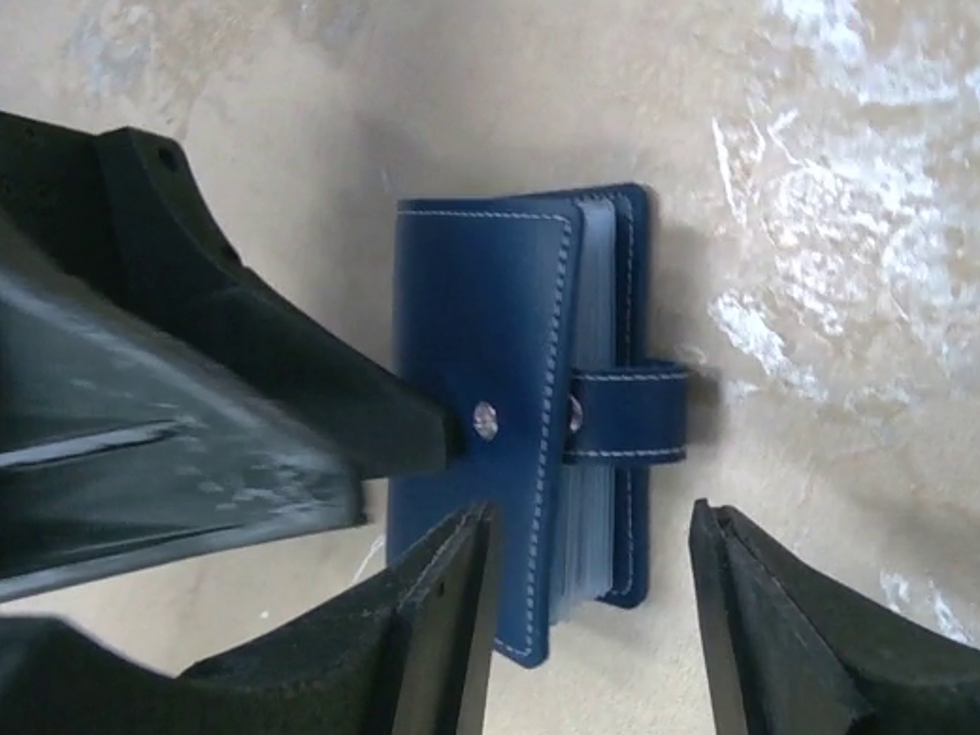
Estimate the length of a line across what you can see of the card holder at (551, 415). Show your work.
Real size: about 10.4 cm
Edges: (530, 666), (545, 195)
Apparent size = sqrt((545 - 530)^2 + (666 - 195)^2) = 471 px
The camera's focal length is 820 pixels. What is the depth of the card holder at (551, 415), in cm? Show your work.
Depth = focal length * real size / apparent size = 820 * 10.4 / 471 = 18.1 cm
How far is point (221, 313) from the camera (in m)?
0.200
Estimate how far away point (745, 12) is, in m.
0.184
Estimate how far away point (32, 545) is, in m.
0.151
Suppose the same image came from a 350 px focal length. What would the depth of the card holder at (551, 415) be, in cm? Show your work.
Depth = focal length * real size / apparent size = 350 * 10.4 / 471 = 7.7 cm
